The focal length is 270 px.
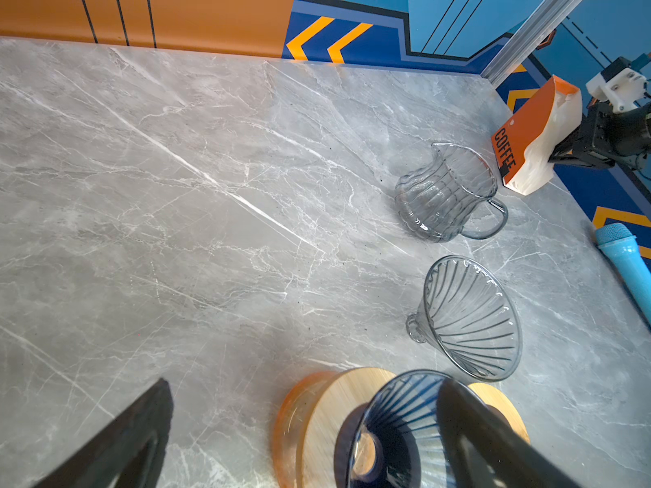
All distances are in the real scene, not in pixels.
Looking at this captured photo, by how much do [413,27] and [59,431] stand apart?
73.7cm

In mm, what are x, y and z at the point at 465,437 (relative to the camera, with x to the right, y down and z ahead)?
(41, 53, 85)

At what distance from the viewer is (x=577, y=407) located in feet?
1.27

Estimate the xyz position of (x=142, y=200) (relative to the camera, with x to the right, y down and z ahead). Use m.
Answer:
(-0.195, -0.043, 0.276)

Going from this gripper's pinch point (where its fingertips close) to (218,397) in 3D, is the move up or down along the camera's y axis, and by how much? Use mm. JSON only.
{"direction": "down", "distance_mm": 77}

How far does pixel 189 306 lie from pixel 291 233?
0.437 ft

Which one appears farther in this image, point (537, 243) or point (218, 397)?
point (537, 243)

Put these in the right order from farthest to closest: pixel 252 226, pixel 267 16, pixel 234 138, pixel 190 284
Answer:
pixel 267 16, pixel 234 138, pixel 252 226, pixel 190 284

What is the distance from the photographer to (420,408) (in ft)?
0.55

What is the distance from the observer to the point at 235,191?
32.1cm

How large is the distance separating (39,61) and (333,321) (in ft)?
1.45

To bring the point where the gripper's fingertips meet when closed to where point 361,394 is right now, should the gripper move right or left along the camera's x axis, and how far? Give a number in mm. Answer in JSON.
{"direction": "right", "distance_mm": 30}

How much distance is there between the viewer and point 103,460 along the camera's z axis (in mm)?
60

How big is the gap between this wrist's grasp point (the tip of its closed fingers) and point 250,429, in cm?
18.5

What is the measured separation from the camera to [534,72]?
2.264ft

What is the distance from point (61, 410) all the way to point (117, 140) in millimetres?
248

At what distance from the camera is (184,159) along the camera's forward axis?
0.31m

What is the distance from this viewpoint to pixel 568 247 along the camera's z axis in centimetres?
53.2

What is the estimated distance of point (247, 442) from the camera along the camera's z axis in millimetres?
233

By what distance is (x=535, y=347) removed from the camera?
40.3 centimetres

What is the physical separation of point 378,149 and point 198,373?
0.38 m

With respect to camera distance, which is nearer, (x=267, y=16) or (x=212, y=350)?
(x=212, y=350)

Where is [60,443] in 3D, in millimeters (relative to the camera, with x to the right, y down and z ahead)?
(-193, 136, 189)

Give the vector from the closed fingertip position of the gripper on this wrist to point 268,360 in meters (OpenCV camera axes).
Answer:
(-0.049, 0.056, 0.169)

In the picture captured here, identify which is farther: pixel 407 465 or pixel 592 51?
pixel 592 51

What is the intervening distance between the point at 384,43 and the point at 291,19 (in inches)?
8.21

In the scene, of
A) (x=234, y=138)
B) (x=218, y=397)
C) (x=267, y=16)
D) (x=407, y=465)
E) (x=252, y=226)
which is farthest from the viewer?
(x=267, y=16)
